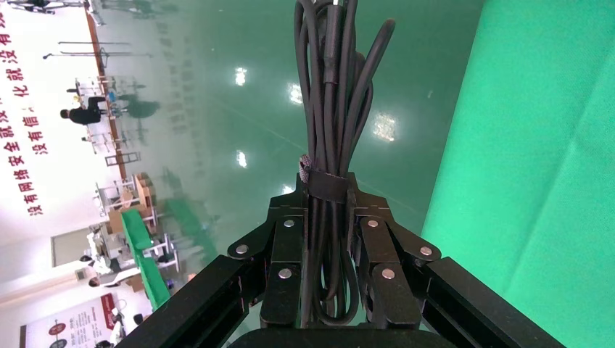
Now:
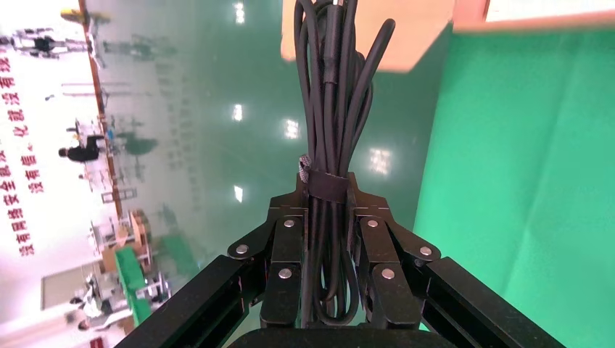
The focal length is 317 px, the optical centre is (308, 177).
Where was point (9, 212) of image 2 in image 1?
[15, 173]
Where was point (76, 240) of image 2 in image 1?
[82, 201]
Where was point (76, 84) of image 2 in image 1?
[74, 42]
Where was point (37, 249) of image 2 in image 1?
[45, 210]
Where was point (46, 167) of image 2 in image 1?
[48, 128]
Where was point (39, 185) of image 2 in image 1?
[43, 146]
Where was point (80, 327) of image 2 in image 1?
[90, 283]
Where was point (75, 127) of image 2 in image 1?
[76, 89]
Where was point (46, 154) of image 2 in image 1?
[48, 115]
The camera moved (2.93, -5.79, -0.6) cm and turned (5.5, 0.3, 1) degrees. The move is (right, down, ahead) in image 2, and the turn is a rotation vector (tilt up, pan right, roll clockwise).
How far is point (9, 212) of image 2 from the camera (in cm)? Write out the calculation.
Same point in image 1: (15, 173)
Lens distortion: small
With the camera's turn undone = (15, 173) rotated by (-5.5, -0.3, -1) degrees = (11, 209)
Parallax in y = 209 - 212 = -3 px, too small to triangulate
Depth ≈ 449.6 cm
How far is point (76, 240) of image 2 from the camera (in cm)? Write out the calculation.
Same point in image 1: (82, 201)
Lens distortion: small
With the camera's turn undone = (82, 201) rotated by (-5.5, -0.3, -1) degrees = (77, 236)
Parallax in y = 236 - 240 = -4 px, too small to triangulate
Depth ≈ 506.1 cm
